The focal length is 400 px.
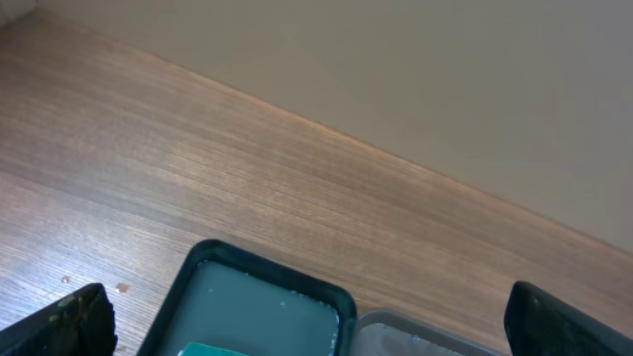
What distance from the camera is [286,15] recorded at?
20.14 inches

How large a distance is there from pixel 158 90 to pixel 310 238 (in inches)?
12.42

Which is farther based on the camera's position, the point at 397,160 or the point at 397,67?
the point at 397,160

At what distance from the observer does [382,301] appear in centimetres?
47.8

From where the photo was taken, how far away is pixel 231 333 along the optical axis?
40.6 cm

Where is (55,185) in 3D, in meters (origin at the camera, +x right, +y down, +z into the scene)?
(-0.303, 0.008, 0.449)

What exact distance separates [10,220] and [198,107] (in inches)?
10.64

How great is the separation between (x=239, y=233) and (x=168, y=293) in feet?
0.390

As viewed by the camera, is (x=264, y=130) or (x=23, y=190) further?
(x=264, y=130)

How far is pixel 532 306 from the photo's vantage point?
86mm

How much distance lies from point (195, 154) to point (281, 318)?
24.3cm

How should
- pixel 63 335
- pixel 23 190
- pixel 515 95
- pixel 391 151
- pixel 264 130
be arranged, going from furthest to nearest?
1. pixel 391 151
2. pixel 264 130
3. pixel 515 95
4. pixel 23 190
5. pixel 63 335

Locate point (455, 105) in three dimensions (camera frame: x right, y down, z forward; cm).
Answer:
(19.0, -10.1, 54.2)

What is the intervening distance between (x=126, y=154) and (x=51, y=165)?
8.4cm

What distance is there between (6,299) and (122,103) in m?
0.281

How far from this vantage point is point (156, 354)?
374 millimetres

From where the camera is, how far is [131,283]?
0.410 metres

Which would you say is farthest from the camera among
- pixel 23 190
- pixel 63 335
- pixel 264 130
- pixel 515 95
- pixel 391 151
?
pixel 391 151

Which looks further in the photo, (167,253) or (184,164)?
(184,164)

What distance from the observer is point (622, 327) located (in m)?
0.555

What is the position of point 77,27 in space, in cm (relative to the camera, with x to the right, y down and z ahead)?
(-38.0, -23.9, 60.6)

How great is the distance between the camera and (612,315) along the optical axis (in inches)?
22.17

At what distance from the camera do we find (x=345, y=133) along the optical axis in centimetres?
63.0
